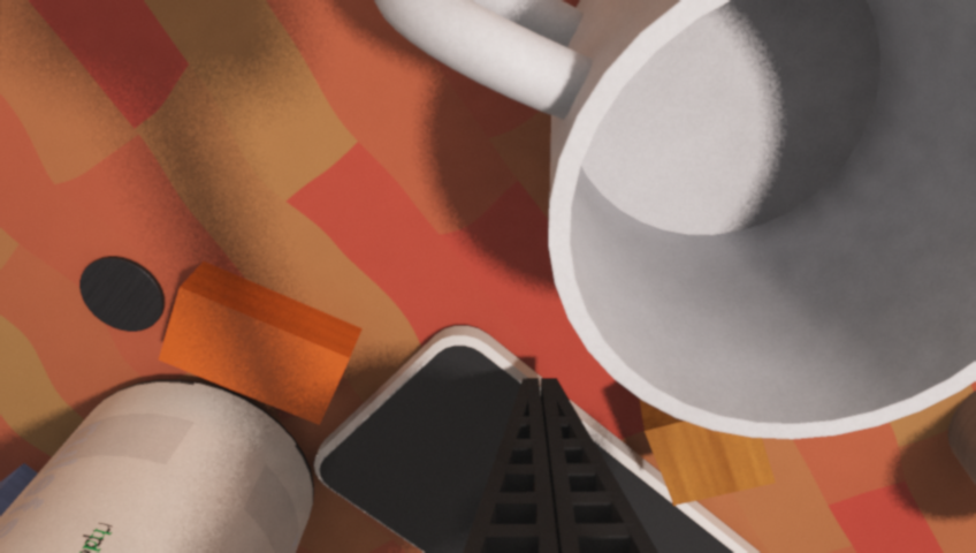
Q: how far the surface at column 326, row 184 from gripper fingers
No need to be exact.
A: 3 inches
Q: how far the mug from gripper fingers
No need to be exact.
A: 3 inches
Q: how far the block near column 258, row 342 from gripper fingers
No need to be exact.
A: 3 inches
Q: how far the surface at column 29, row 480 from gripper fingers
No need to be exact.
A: 7 inches
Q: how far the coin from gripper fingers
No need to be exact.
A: 5 inches
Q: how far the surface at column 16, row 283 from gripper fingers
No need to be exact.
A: 6 inches
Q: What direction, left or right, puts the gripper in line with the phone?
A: left
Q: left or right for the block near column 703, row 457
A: right
